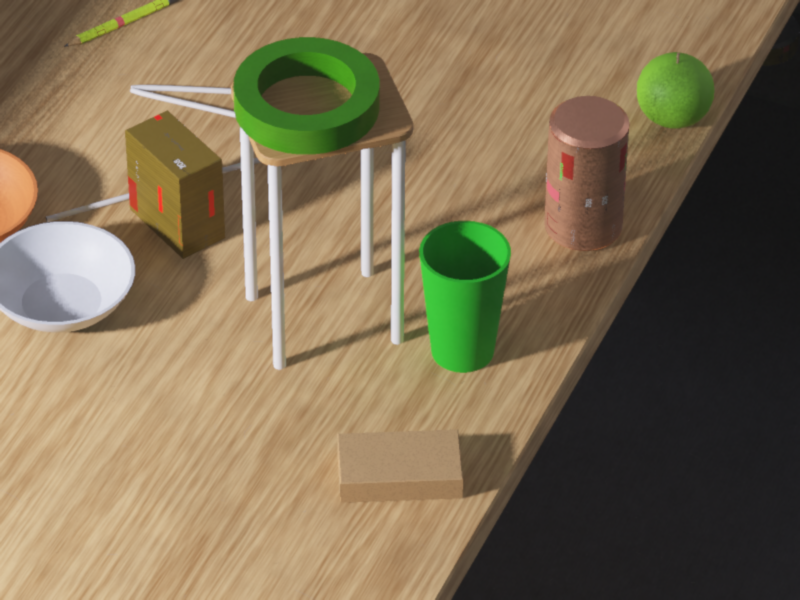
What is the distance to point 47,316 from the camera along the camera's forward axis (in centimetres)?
283.9

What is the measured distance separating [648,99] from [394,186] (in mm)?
369

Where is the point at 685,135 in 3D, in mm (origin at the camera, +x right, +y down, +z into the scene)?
(249, -144, 3015)

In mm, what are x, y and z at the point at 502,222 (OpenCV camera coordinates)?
(87, -66, 2932)

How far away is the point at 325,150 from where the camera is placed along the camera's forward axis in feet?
8.67

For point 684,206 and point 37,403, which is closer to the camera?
point 37,403

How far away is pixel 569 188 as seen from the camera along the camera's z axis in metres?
2.86

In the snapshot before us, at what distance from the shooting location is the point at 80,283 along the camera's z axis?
2.87 m

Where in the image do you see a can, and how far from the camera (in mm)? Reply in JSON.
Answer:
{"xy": [586, 173], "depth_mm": 2841}

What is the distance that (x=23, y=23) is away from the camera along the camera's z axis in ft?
10.24

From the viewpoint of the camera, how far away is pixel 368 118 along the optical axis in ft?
8.71

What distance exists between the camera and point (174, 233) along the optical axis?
2.89 metres

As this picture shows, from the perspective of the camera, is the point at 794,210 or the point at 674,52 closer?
the point at 674,52

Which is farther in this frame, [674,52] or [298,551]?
[674,52]

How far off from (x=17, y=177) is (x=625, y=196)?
0.52m

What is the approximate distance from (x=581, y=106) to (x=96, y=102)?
45.9 centimetres

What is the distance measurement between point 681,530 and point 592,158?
0.97m

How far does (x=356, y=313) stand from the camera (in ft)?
9.35
